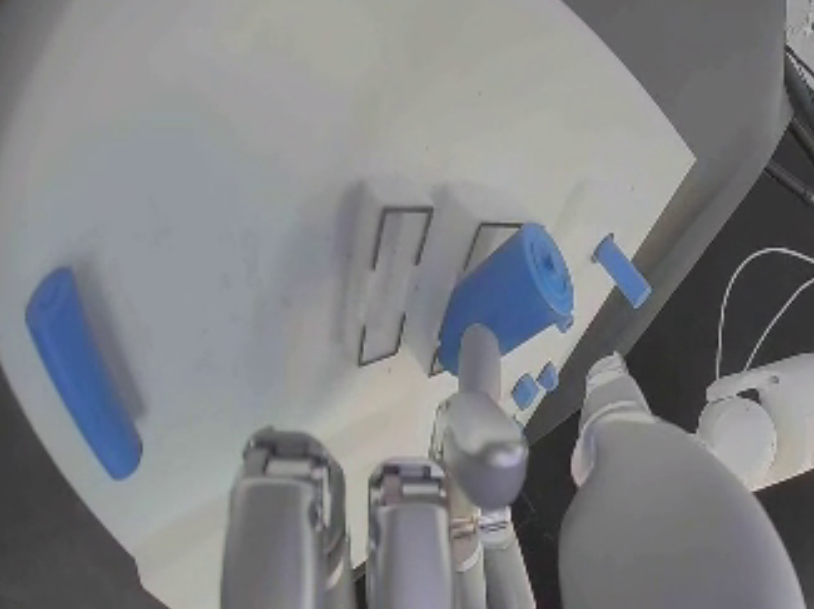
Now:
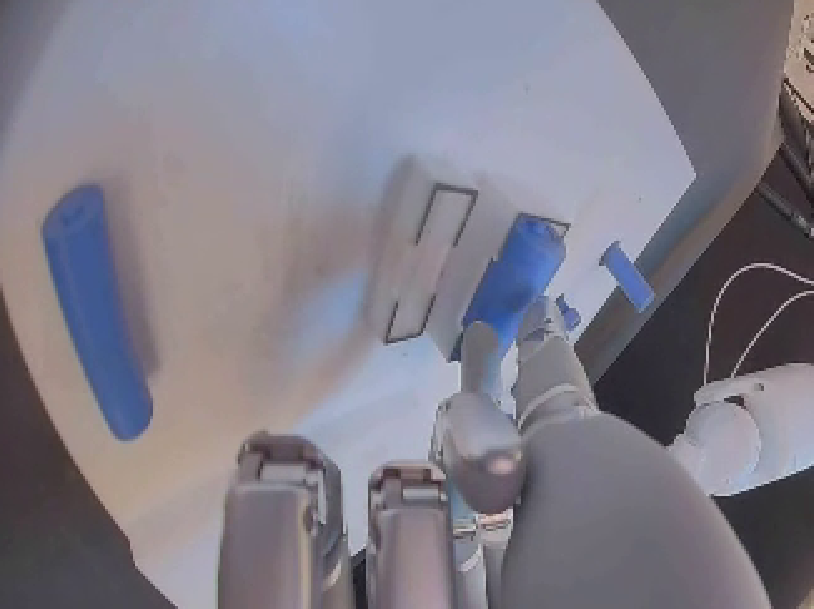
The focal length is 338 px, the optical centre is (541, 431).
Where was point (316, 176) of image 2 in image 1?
[266, 219]
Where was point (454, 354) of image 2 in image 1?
[434, 368]
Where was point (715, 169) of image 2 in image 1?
[716, 153]
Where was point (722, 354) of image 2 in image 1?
[734, 347]
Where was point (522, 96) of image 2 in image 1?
[475, 102]
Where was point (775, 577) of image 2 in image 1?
[802, 565]
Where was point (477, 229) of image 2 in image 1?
[439, 245]
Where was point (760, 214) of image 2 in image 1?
[771, 195]
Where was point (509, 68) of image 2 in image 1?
[455, 76]
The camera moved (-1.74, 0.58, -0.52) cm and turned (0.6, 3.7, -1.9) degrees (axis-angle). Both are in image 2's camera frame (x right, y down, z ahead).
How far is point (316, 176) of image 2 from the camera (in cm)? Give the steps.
Match in image 1: (266, 219)
Lens distortion: too large to triangulate
Depth by eye ≈ 6.6 cm
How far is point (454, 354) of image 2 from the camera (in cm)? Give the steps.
Match in image 1: (434, 368)
Lens distortion: too large to triangulate
Depth by eye ≈ 14.7 cm
